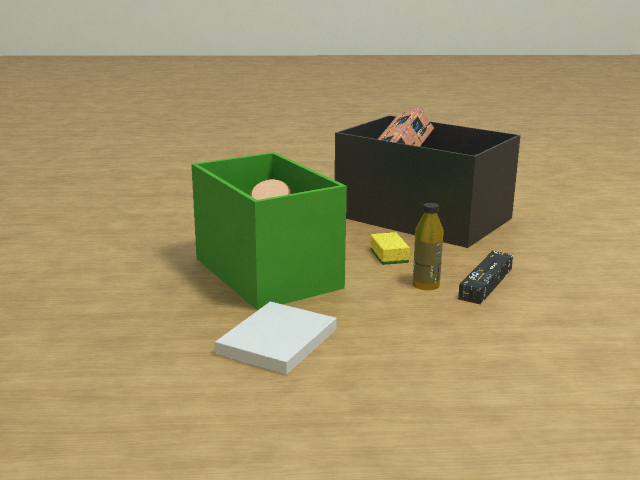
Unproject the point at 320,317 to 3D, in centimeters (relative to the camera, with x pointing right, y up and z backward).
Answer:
(0.1, -14.1, -140.8)

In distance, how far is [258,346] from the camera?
1305 mm

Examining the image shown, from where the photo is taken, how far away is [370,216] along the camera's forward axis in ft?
6.359

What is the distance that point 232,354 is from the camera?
1310 millimetres

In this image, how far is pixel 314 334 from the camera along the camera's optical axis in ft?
4.417

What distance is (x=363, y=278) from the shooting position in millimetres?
1634

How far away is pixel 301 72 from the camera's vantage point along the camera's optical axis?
13.794 feet

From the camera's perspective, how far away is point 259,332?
4.435ft

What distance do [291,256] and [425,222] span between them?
27.8cm

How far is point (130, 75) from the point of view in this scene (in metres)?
4.069

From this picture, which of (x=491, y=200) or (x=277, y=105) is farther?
(x=277, y=105)

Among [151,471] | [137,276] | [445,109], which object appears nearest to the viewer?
[151,471]

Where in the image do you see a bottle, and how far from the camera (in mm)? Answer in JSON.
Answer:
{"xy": [428, 249], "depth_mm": 1548}

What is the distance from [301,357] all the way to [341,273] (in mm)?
303

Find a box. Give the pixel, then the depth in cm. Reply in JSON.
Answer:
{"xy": [276, 337], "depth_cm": 133.5}

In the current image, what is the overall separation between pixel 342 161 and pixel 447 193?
0.296 metres

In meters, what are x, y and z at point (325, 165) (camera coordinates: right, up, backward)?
(0.018, 0.237, -2.458)

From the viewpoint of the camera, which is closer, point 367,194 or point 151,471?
point 151,471

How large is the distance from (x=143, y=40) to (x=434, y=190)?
3.421m
